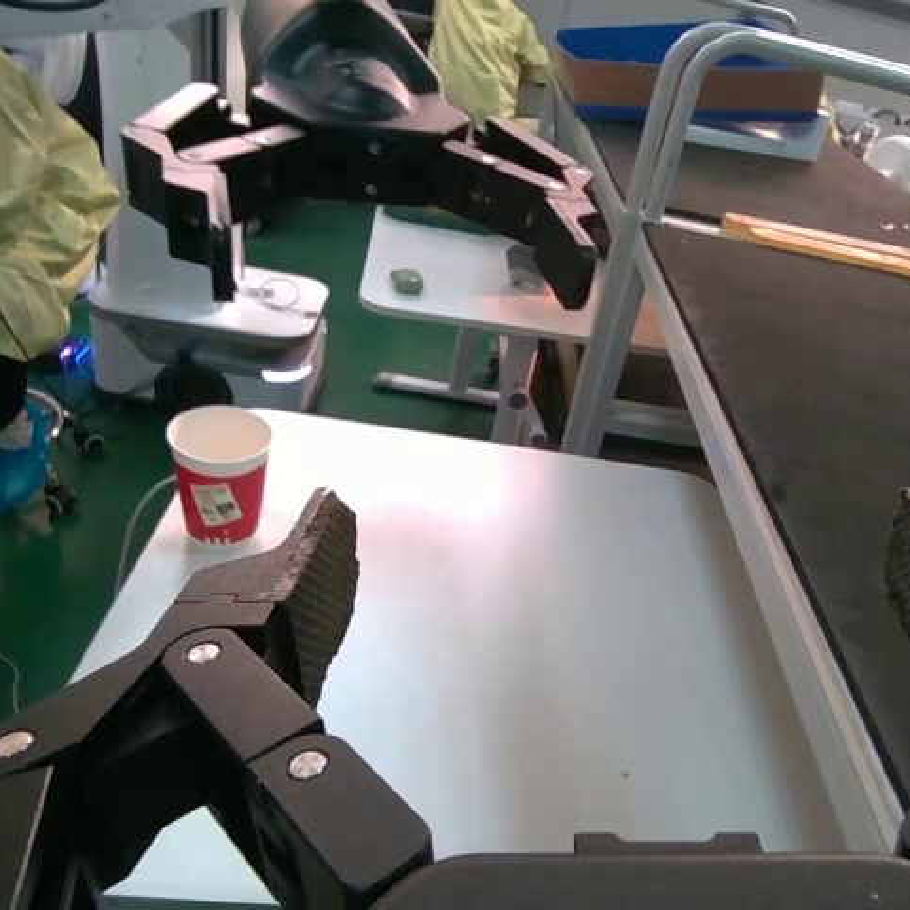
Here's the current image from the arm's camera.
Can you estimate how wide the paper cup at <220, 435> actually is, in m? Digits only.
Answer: 0.069
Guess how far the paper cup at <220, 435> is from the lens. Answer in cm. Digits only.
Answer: 66.7
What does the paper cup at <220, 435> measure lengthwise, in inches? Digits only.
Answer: 4.5
